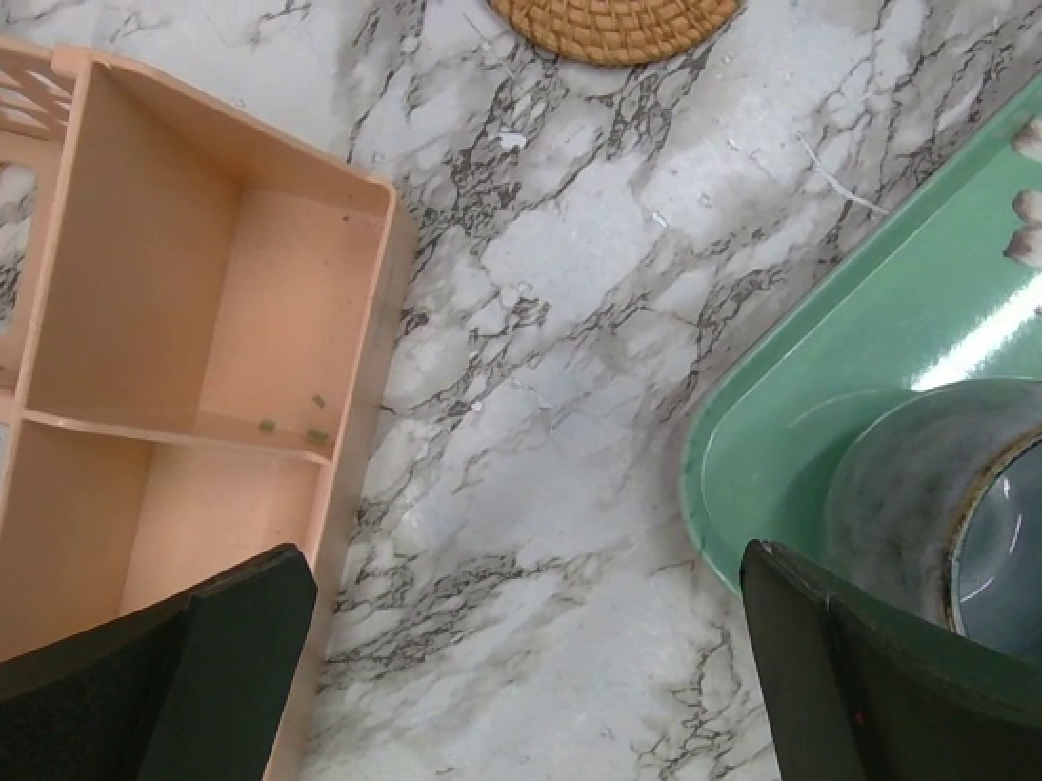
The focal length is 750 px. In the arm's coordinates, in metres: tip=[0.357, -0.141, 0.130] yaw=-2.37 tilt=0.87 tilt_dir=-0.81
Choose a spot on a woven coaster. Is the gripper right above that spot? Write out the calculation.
Woven coaster: pixel (616, 33)
Going straight down, the gripper lands at: (536, 517)
Error right in the picture ≈ 0.028 m
Error up in the picture ≈ 0.162 m
Picture right, in the arm's axes = (cos(yaw), sin(yaw)) = (cos(-2.37), sin(-2.37)) = (-0.717, -0.697)
Picture up, in the arm's axes = (-sin(yaw), cos(yaw)) = (0.697, -0.717)
Move = error right × picture right + error up × picture up = 0.028 × (-0.717, -0.697) + 0.162 × (0.697, -0.717) = (0.093, -0.136) m
Goal = tip + move = (0.357, -0.141) + (0.093, -0.136) = (0.450, -0.277) m
Distance to move = √(0.093² + (-0.136)²) = 0.165 m
Lined up (within 0.02 m)? 0.165 ≥ 0.02, so no
